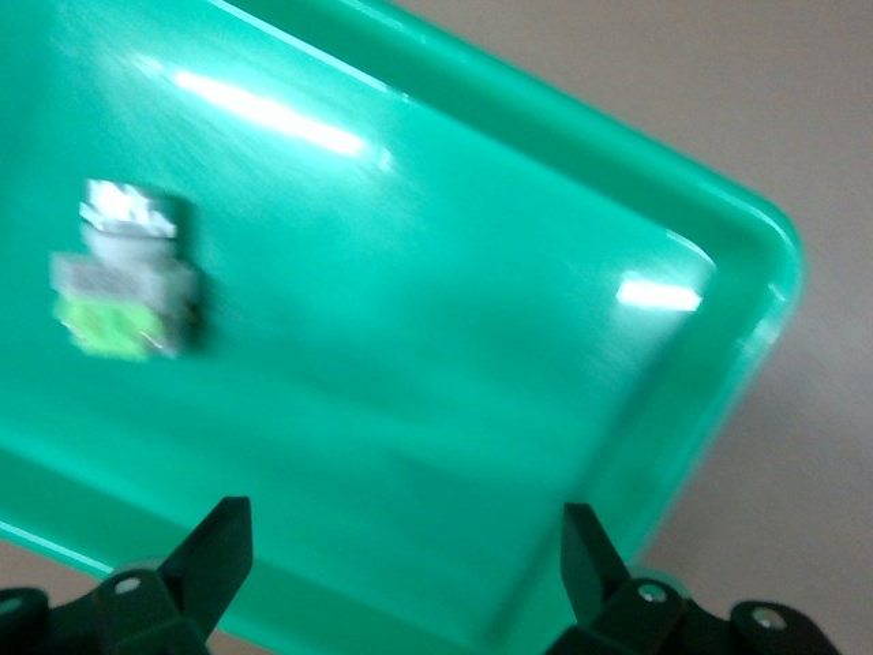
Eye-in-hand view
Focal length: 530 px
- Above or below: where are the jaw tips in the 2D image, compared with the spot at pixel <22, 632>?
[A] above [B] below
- [A]
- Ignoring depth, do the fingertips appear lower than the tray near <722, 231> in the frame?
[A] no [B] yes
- [B]
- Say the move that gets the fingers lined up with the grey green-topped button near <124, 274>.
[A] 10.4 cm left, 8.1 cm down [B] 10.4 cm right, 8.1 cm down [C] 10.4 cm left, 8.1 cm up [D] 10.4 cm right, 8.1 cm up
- [C]
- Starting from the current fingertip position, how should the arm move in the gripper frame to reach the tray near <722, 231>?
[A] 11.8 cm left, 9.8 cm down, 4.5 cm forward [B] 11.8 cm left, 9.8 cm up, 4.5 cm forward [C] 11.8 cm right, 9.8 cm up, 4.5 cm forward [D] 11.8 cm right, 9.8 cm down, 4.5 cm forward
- [C]
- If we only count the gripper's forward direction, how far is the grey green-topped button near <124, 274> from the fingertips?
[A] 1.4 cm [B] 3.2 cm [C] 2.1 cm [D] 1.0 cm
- [B]
